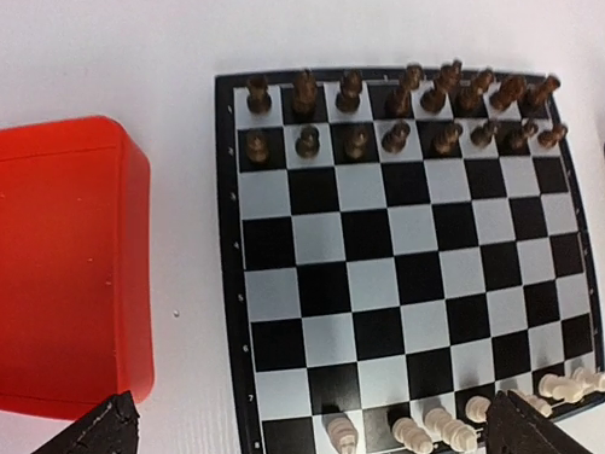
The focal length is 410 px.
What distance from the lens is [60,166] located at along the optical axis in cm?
27.4

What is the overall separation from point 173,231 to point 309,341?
0.117 metres

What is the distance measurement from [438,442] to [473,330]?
0.262ft

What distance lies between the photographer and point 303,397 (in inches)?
9.48

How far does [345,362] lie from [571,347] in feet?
0.575

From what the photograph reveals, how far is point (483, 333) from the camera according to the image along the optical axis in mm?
254

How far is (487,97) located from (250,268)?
22.2 centimetres

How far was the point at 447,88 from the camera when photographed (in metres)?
0.252

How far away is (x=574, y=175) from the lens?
0.284 meters

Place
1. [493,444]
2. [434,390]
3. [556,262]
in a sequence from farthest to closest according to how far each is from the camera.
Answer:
[556,262]
[434,390]
[493,444]

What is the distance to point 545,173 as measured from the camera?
28.1cm

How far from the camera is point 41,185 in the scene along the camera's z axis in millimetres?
271

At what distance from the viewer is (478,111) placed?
0.942 ft

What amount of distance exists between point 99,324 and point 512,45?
0.417 metres

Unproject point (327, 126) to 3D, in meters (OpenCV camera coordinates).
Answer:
(0.017, -0.069, 0.277)

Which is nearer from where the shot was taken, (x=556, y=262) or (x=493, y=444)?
(x=493, y=444)

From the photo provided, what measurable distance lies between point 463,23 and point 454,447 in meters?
0.340

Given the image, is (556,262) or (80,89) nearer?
(556,262)

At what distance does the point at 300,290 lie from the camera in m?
0.254

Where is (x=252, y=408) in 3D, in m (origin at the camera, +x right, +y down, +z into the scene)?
(-0.031, 0.113, 0.238)

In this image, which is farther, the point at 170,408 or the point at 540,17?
the point at 540,17

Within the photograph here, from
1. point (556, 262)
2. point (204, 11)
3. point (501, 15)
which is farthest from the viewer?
point (501, 15)

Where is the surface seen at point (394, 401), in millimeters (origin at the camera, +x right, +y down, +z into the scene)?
(58, 112, 242)
